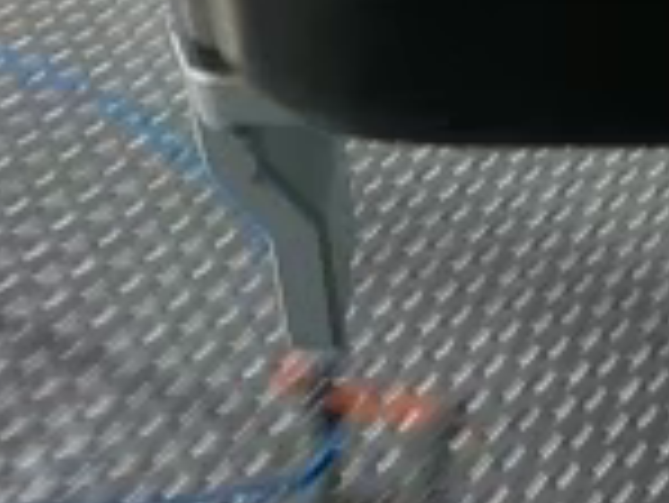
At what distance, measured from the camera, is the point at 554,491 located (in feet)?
1.541

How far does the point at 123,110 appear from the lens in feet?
1.970

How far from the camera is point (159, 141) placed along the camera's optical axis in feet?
1.960

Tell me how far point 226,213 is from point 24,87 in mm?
121

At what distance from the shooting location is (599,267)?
0.560 meters

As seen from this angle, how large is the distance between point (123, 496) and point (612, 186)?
0.866 ft

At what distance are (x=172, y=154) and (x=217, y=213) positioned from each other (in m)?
0.042

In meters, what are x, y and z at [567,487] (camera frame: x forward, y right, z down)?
(0.472, 0.081, 0.082)

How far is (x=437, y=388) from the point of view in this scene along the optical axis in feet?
1.650

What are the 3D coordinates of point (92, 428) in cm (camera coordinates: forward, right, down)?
(48.0, -8.2, 6.1)

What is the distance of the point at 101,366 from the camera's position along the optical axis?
502 millimetres

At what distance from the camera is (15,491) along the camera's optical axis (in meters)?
0.459

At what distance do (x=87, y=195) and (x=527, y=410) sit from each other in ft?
0.667

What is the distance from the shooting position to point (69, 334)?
1.680 feet

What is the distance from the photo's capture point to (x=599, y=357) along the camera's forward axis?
1.710ft

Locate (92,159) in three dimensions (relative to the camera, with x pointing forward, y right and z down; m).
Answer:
(0.588, -0.101, -0.039)
